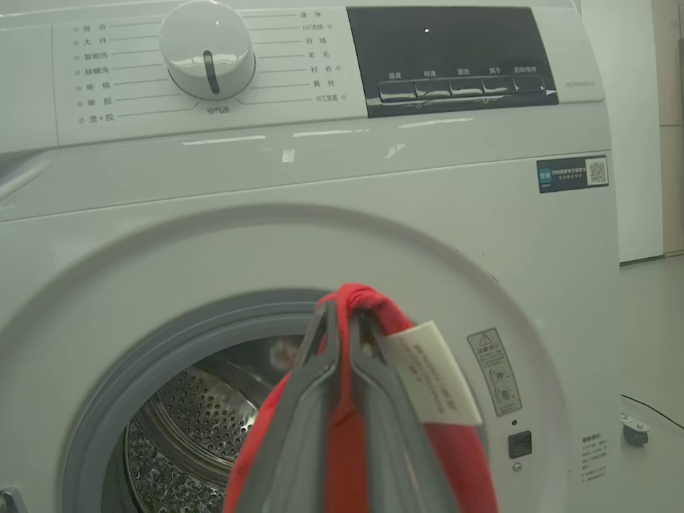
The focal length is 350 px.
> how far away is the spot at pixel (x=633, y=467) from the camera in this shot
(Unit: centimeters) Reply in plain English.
The spot at pixel (x=633, y=467) has a depth from the camera of 83.0 cm.
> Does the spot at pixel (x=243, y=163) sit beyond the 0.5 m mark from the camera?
Nope
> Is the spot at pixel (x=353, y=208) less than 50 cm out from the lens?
Yep
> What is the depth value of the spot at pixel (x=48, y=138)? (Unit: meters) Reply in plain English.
The distance from the camera to the spot at pixel (x=48, y=138) is 0.193 m.
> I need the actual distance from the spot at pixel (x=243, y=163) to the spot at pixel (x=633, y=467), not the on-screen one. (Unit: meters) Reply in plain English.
Between the spot at pixel (x=243, y=163) and the spot at pixel (x=633, y=467), the distance is 1.141 m.
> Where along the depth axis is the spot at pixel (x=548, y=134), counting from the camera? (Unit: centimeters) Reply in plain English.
Looking through the camera, the spot at pixel (x=548, y=134) is about 25.9 cm away.
